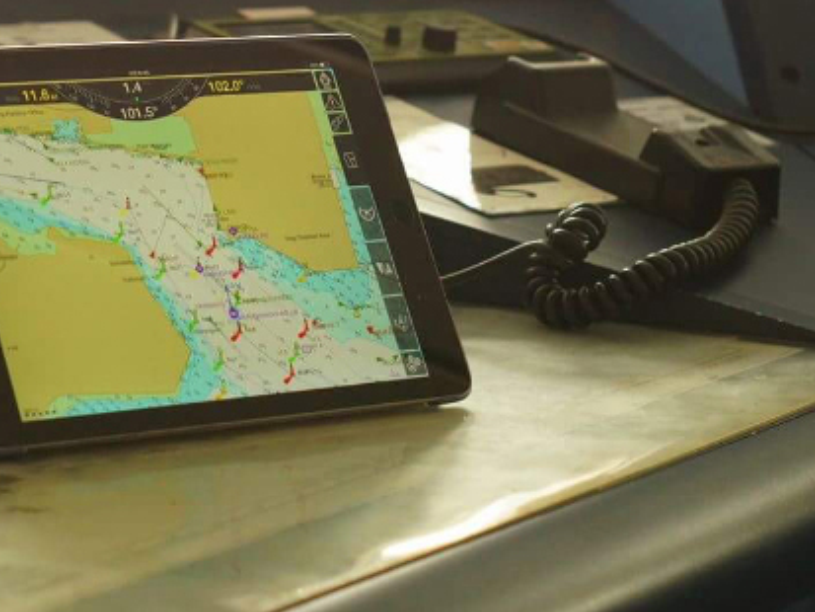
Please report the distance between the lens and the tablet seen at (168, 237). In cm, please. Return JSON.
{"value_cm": 118.7}
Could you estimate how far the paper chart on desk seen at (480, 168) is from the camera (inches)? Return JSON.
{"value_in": 59.7}
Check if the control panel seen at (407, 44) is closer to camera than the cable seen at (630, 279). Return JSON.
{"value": false}
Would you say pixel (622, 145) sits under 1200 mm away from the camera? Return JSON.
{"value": false}
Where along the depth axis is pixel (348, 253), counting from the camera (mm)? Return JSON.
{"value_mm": 1222}
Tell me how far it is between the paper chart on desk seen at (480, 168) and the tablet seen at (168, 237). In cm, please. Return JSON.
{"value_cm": 37.2}
